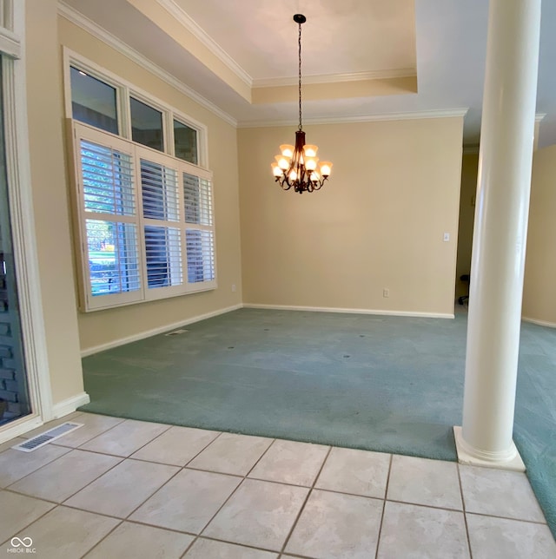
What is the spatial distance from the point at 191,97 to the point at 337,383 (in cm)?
400

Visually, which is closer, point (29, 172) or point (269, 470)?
point (269, 470)

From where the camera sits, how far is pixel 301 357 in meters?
3.21

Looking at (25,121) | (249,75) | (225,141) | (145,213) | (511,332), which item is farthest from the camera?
(225,141)

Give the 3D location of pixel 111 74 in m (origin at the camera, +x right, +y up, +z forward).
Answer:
(-1.60, 1.98, 3.32)

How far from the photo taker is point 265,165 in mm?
5594

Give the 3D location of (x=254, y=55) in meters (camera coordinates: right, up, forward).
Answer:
(-0.28, 2.62, 4.01)

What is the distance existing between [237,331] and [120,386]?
185cm

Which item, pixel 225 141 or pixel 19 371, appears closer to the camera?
pixel 19 371

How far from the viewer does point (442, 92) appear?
166 inches

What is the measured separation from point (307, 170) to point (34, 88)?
2547 millimetres

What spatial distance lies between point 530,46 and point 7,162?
8.33 ft

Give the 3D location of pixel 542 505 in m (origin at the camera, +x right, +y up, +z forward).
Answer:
(1.01, -0.87, 1.32)

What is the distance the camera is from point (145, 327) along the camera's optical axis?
396cm

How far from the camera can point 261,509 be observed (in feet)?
4.39

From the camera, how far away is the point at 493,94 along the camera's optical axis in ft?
4.84

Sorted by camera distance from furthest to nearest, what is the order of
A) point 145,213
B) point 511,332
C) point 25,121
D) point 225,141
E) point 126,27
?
1. point 225,141
2. point 145,213
3. point 126,27
4. point 25,121
5. point 511,332

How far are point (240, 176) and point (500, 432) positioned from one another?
16.7 ft

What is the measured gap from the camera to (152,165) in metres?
3.87

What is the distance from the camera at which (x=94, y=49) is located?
3.14 meters

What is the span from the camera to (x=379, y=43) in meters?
3.75

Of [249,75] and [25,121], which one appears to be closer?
[25,121]

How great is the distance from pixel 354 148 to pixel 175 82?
265 cm
